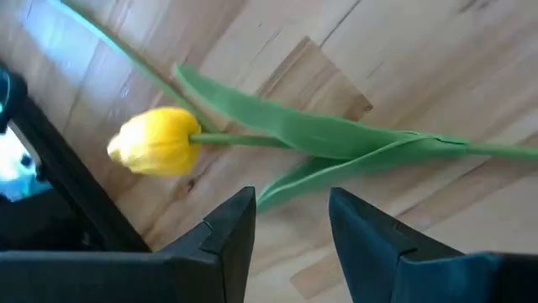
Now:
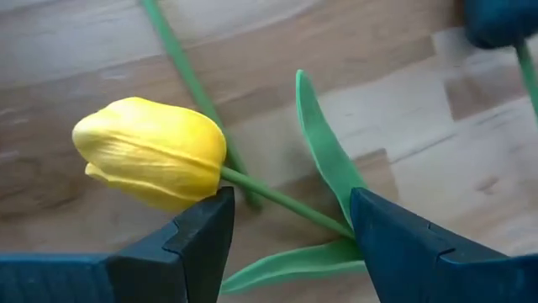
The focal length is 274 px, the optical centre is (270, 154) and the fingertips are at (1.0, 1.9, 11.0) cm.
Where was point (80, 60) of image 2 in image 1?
[109, 93]
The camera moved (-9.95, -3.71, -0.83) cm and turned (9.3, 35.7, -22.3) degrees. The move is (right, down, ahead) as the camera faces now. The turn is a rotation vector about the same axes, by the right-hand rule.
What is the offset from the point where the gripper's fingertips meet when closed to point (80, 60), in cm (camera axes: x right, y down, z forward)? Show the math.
Match in image 1: (109, 93)
Lens distortion: small
With the camera's turn undone = (109, 93) rotated by (-9.3, -35.7, 22.3) degrees = (-214, -51)
Shift in x = -214 - 80 = -294 px
Pixels from centre = -214 - 270 = -484 px
Depth = (focal length * move right - pixels from centre * move ahead) / shift = (274 * (-9.95) - (-484) * (-0.83)) / (-294) = (-2726.3 - 401.72) / (-294) = -3128.02 / (-294) = 10.6 cm
Right of the camera ≈ -7.5 cm
Down from the camera ≈ -3.7 cm
From the fingertips = (right, down, depth) - fingertips = (-7.5, -3.7, 10.6) - (1.0, 1.9, 11.0) = (-8.5, -5.6, -0.4) cm
Is that point where the fingertips would close? no
